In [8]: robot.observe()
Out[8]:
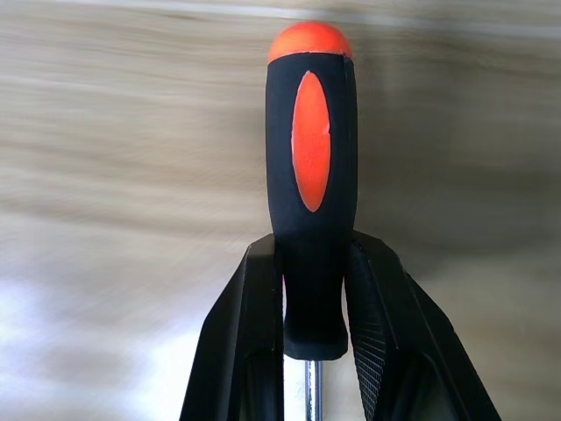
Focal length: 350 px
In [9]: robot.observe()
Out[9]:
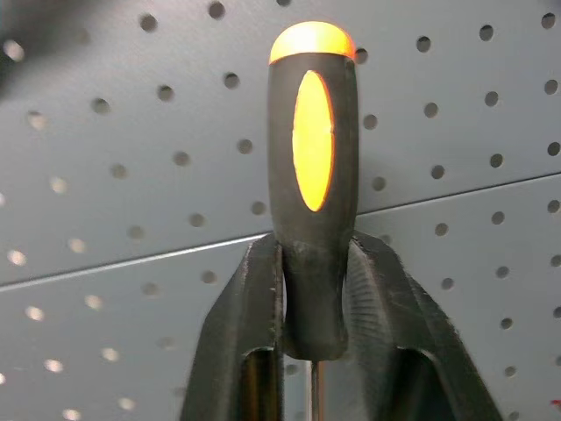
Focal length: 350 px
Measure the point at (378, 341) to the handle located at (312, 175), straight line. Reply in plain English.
It comes to 3.9 cm.
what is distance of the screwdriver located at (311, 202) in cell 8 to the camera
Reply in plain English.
That's 8.4 cm.
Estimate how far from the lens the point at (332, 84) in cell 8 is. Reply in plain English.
About 8.2 cm from the camera.
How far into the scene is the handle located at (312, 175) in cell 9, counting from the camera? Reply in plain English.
Maybe 8.2 cm.
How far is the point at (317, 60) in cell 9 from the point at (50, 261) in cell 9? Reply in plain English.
Approximately 14.7 cm.
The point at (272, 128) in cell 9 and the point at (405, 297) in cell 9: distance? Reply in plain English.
Estimated: 5.0 cm.
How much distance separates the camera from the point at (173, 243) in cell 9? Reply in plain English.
It's about 15.4 cm away.
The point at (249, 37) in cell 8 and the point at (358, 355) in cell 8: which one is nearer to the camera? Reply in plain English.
Pretty sure it's the point at (358, 355) in cell 8.
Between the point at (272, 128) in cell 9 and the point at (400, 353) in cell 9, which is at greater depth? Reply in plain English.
the point at (272, 128) in cell 9
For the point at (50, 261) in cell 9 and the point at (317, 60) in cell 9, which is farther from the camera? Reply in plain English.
The point at (50, 261) in cell 9 is further.
